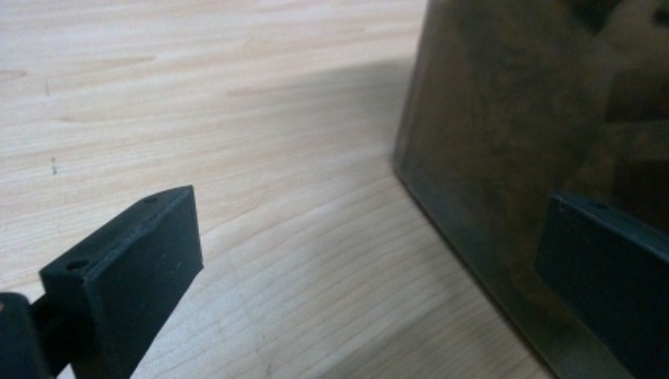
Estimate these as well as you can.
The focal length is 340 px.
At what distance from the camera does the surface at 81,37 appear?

24.3 cm

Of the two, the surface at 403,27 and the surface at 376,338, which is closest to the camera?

the surface at 376,338

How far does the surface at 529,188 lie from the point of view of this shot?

11.2 cm

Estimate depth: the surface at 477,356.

13.9 cm

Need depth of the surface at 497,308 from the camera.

15.4 cm

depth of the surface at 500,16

11.8 cm

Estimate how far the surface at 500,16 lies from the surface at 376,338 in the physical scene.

12.9 cm

